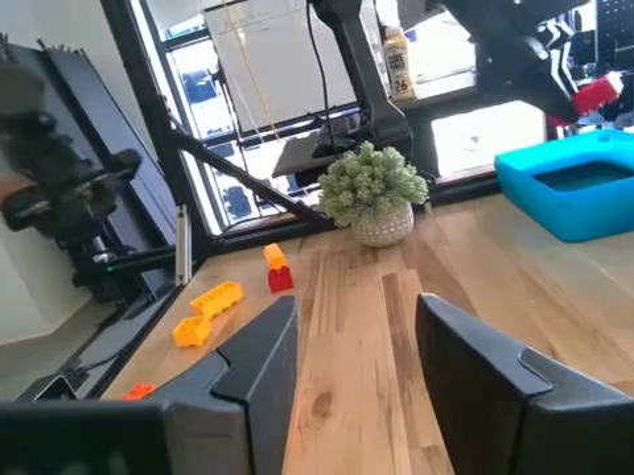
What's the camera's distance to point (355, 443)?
310 mm
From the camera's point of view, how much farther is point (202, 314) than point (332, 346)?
103 mm
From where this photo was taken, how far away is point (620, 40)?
2026 mm
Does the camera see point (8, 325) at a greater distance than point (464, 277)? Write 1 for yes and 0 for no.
1
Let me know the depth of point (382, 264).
580 mm
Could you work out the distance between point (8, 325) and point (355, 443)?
3117 mm
